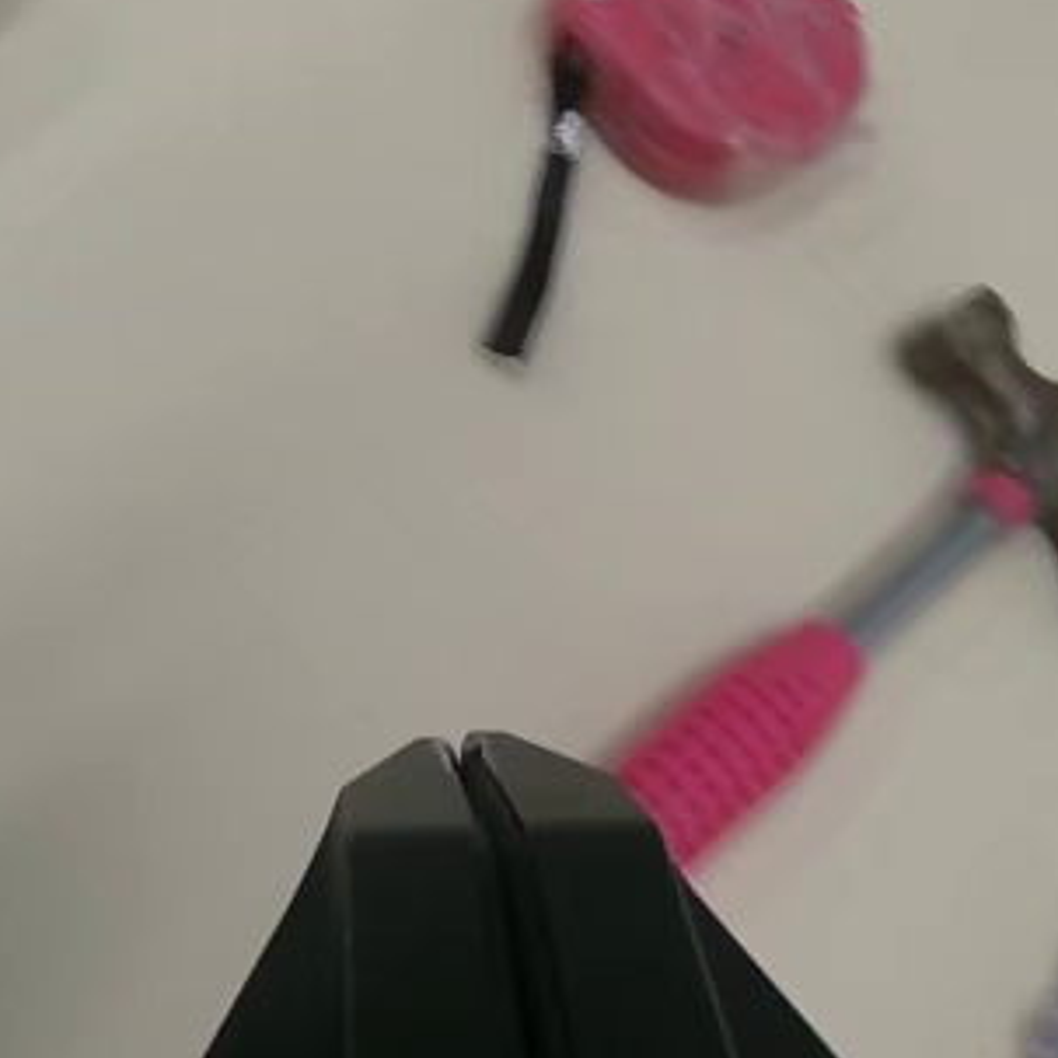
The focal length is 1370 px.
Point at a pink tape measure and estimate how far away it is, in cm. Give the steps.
Position in the image: (700, 33)
Endpoints: (551, 1), (683, 195)
Apparent span = sqrt((683 - 551)^2 + (195 - 1)^2) = 235 px
Physical span: about 4.5 cm
Distance from the camera = focal length * physical span / apparent span = 1370 * 4.5 / 235 = 26.2 cm
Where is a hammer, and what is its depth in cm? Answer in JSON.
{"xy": [1049, 469], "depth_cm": 26.2}
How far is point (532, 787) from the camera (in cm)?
8.0
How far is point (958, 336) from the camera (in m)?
0.266
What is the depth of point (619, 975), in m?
0.067
